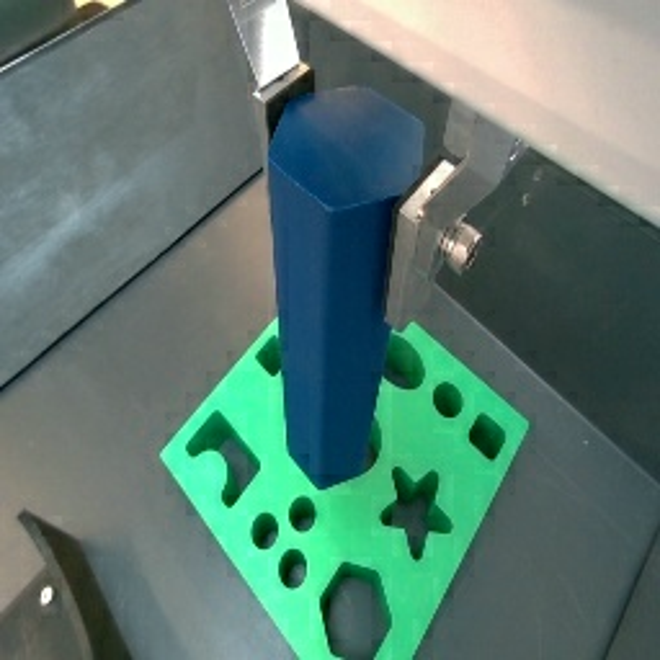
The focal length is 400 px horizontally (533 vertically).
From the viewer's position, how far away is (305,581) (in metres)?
0.303

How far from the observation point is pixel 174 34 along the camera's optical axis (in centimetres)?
49.3

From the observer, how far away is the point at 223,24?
0.521 meters

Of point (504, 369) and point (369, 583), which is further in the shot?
point (504, 369)

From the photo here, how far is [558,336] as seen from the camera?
388 millimetres

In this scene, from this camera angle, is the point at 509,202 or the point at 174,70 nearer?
the point at 509,202

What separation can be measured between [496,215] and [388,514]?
0.234 meters

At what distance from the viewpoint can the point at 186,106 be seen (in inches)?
20.18

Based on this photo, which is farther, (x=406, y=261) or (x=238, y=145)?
(x=238, y=145)

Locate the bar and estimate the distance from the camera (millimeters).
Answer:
(336, 310), 134 millimeters

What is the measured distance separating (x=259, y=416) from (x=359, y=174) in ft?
0.891

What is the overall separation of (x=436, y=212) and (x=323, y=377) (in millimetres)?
71

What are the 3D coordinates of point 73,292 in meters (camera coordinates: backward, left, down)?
(-0.479, 0.299, -0.033)

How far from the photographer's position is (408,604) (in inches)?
11.58

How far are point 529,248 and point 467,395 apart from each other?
120mm

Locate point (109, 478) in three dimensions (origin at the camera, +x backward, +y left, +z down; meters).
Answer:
(-0.392, 0.209, 0.109)

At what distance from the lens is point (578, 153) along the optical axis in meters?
0.065

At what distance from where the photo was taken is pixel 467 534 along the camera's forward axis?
31.3cm

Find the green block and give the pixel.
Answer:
(478, 439)
